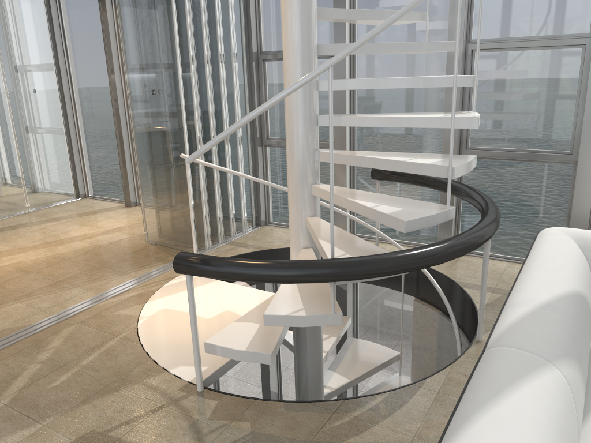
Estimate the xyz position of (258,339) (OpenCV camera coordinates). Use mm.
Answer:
(-183, 579, 2510)

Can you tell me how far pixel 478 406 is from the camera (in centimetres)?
117

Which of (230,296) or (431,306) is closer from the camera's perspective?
(230,296)

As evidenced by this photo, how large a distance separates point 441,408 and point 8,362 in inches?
88.5

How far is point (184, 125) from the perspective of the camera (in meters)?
3.97

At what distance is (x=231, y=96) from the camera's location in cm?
448

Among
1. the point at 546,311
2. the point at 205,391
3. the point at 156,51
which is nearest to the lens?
the point at 546,311

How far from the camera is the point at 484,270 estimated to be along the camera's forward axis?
270cm

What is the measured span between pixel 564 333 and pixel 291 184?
1.86 metres

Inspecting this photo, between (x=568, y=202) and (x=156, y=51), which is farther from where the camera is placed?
(x=156, y=51)

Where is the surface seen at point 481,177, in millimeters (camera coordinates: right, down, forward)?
(1413, -336, 3898)

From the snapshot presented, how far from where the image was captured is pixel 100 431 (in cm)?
220

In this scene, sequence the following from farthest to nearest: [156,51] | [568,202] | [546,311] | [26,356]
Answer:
[156,51] > [568,202] > [26,356] > [546,311]

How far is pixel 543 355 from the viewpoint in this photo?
1.38 metres

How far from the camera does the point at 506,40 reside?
3566 millimetres

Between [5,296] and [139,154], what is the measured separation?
5.01 feet

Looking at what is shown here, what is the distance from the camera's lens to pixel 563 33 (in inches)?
133

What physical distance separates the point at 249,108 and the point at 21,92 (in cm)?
275

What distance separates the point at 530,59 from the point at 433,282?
1.68m

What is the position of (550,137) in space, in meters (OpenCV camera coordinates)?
(1.78, -0.59, 3.58)

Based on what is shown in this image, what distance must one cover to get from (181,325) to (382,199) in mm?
1432

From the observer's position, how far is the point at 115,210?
5.80m

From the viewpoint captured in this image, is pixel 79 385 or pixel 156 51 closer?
pixel 79 385
